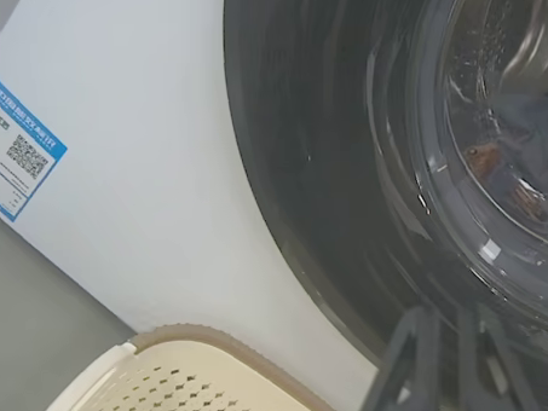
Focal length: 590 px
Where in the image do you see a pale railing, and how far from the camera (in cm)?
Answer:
pale railing not visible
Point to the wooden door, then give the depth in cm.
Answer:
wooden door not visible
